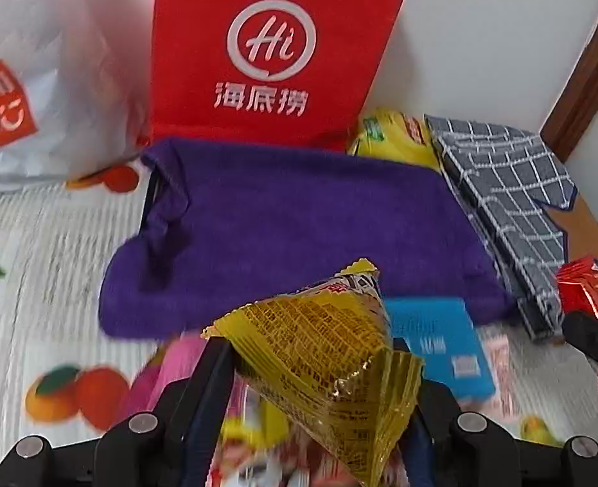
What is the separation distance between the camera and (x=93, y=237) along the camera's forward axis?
32.6 cm

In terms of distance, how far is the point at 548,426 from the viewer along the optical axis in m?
0.287

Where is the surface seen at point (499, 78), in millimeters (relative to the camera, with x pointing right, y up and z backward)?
(323, 268, -542)

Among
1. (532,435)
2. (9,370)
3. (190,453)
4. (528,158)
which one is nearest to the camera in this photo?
(190,453)

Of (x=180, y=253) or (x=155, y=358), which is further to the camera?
(x=180, y=253)

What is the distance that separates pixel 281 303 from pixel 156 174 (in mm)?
294

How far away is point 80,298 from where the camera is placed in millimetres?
283

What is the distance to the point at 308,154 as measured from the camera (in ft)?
1.410

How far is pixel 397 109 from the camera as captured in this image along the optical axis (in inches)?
21.87

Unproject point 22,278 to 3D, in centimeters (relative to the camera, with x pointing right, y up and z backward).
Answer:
(-23.6, -2.9, -27.7)

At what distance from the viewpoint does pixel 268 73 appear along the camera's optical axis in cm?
36.1

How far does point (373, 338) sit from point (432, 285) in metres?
0.297

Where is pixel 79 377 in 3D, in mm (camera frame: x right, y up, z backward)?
(-157, -95, -239)

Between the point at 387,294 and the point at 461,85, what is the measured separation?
0.388 meters

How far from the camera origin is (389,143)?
18.63 inches

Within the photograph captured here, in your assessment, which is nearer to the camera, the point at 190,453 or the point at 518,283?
the point at 190,453

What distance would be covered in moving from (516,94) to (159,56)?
0.567 metres

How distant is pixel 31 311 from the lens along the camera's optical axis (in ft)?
0.853

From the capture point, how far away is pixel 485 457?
0.061 metres

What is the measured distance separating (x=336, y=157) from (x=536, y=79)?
1.399 feet

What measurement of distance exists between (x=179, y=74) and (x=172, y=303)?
0.222 m

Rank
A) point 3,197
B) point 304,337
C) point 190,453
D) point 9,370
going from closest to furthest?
point 190,453 → point 304,337 → point 9,370 → point 3,197

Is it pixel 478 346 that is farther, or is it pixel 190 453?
pixel 478 346
